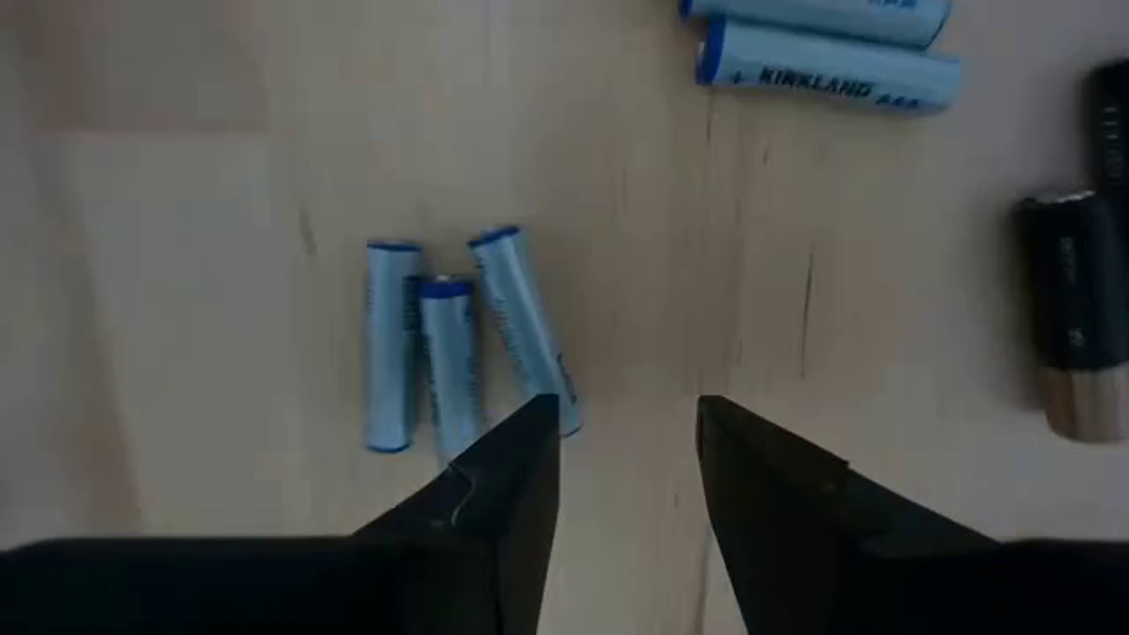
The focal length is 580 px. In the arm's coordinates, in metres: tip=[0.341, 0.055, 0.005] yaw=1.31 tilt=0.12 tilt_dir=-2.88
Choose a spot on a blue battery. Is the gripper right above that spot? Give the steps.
Blue battery: pixel (394, 256)
Going straight down, the gripper lands at: (622, 393)
Offset right in the picture ≈ -0.044 m
Offset up in the picture ≈ 0.030 m
Picture right, in the arm's axes = (cos(yaw), sin(yaw)) = (cos(1.31), sin(1.31)) = (0.258, 0.966)
Picture up, in the arm's axes = (-sin(yaw), cos(yaw)) = (-0.966, 0.258)
Move = offset right × picture right + offset up × picture up = -0.044 × (0.258, 0.966) + 0.030 × (-0.966, 0.258) = (-0.040, -0.035) m
Goal = tip + move = (0.341, 0.055) + (-0.040, -0.035) = (0.301, 0.020) m
Distance to move = √((-0.040)² + (-0.035)²) = 0.053 m
Lined up (within 0.02 m)? 0.053 ≥ 0.02, so no
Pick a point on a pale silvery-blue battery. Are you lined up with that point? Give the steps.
Pale silvery-blue battery: pixel (445, 291)
Going straight down, the gripper lands at: (622, 393)
Offset right in the picture ≈ -0.034 m
Offset up in the picture ≈ 0.023 m
Picture right, in the arm's axes = (cos(yaw), sin(yaw)) = (cos(1.31), sin(1.31)) = (0.258, 0.966)
Picture up, in the arm's axes = (-sin(yaw), cos(yaw)) = (-0.966, 0.258)
Move = offset right × picture right + offset up × picture up = -0.034 × (0.258, 0.966) + 0.023 × (-0.966, 0.258) = (-0.031, -0.027) m
Goal = tip + move = (0.341, 0.055) + (-0.031, -0.027) = (0.310, 0.028) m
Distance to move = √((-0.031)² + (-0.027)²) = 0.041 m
Lined up (within 0.02 m)? 0.041 ≥ 0.02, so no
